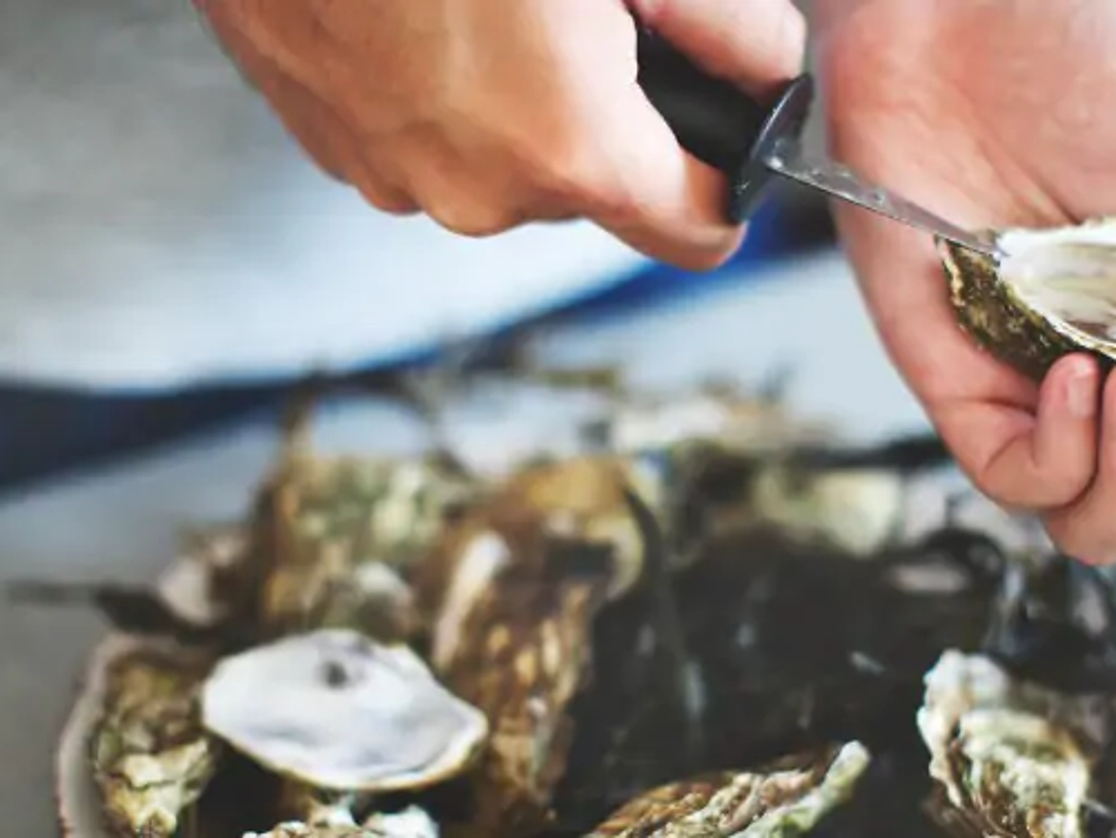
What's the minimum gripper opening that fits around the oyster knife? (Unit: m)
0.035
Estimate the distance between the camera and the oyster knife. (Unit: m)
0.548
